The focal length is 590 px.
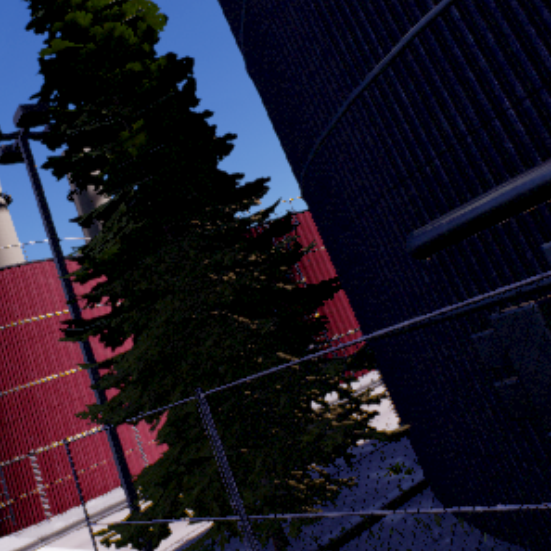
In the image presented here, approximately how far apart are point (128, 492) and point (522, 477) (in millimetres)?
7359

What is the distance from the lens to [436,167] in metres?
7.31

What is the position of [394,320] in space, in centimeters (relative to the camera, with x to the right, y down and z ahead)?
(169, 60, 934)

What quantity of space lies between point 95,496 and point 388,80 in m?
27.0

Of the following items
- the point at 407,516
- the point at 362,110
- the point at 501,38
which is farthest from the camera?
the point at 407,516

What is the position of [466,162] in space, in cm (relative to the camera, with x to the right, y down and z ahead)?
(208, -131, 692)

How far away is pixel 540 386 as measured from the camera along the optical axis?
21.9 ft

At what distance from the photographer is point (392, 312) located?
9.30 m

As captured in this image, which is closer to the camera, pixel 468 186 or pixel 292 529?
pixel 468 186

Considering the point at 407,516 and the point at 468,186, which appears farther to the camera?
the point at 407,516

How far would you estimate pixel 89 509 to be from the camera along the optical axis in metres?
25.9

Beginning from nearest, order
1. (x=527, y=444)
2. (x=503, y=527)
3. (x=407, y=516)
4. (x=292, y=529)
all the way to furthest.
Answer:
(x=527, y=444) < (x=503, y=527) < (x=292, y=529) < (x=407, y=516)

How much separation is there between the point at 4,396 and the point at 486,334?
26329mm

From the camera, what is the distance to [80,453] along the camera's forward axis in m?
29.0

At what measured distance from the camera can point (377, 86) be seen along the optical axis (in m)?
7.69

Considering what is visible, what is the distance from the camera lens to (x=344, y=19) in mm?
7814

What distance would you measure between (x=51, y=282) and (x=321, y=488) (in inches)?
980

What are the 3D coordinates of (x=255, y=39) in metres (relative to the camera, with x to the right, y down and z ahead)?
(-0.41, -4.37, 10.60)

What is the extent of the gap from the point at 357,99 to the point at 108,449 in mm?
26384

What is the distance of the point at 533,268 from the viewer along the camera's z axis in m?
6.66

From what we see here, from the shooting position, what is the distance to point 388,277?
9.00 meters

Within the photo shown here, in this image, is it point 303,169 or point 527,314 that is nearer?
point 527,314

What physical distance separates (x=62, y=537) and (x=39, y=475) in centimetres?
672
